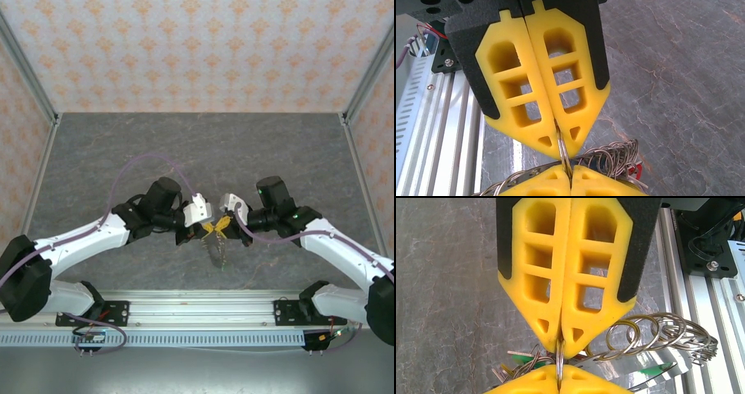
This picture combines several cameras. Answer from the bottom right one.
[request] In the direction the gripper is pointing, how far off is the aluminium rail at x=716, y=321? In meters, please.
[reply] 0.164 meters.
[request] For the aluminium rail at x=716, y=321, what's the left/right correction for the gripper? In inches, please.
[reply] 7.4 inches right.
